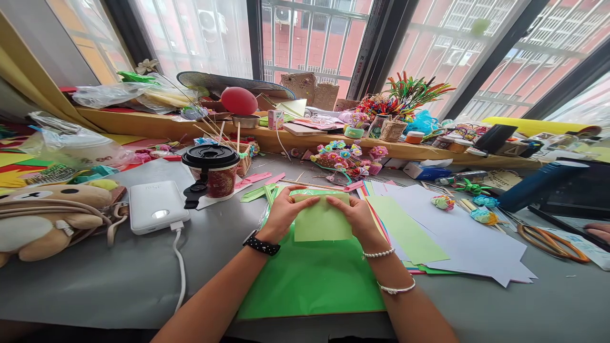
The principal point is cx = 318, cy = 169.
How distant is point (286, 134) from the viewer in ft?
1.873

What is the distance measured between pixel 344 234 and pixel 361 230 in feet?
0.123

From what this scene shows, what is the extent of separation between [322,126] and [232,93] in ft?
1.217

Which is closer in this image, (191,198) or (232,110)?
(191,198)

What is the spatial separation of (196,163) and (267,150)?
0.408 m

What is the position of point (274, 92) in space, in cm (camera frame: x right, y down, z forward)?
(-24.7, -57.5, 85.0)

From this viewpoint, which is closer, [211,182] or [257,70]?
[211,182]

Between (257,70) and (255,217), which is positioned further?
(257,70)

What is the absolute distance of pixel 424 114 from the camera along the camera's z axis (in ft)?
2.344

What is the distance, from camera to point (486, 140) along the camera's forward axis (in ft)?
2.132

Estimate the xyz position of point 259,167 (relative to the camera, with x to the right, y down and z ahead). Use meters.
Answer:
(-0.201, -0.009, 0.515)

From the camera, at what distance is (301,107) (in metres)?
0.866

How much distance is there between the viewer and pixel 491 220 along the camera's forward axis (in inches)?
15.94

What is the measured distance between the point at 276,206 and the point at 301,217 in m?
0.053

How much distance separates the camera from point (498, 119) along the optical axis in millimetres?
1113

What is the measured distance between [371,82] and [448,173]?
843mm

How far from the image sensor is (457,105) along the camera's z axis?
102.9 centimetres

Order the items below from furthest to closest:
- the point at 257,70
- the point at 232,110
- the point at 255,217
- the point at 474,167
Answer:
the point at 257,70 → the point at 474,167 → the point at 232,110 → the point at 255,217

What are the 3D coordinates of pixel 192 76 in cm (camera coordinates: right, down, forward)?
(-60.4, -59.1, 72.4)

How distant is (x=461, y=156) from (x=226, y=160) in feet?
2.711

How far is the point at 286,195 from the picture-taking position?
0.284 meters

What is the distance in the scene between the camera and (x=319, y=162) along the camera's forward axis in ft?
1.941

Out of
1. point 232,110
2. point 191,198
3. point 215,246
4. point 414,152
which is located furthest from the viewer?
point 414,152
